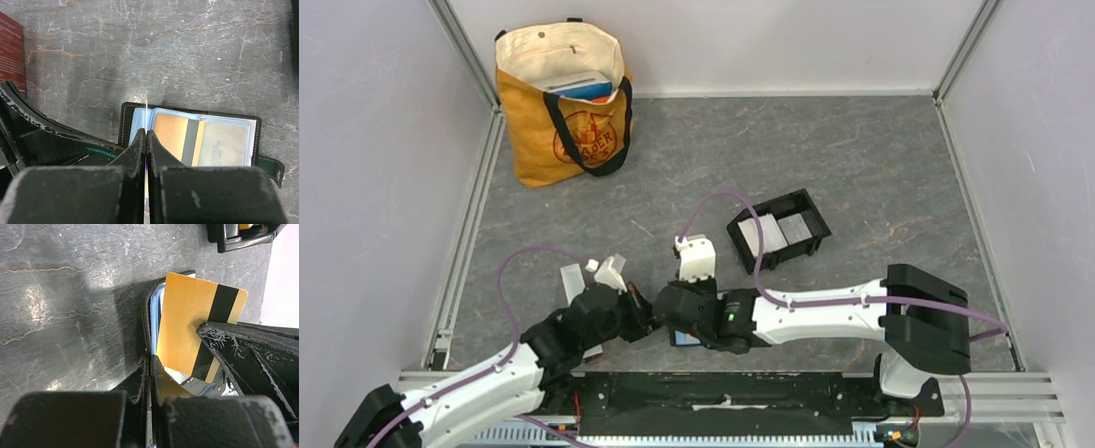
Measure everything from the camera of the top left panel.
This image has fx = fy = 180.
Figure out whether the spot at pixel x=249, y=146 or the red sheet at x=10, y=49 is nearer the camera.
the spot at pixel x=249, y=146
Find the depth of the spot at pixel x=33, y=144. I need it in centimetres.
13.5 cm.
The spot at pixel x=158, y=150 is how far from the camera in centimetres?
Its depth is about 10.1 cm.
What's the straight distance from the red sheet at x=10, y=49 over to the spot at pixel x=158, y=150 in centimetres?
I'd say 24.1 cm.
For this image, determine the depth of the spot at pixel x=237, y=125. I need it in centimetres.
It's 19.4 cm away.
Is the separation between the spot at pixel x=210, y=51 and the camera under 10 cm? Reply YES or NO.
NO
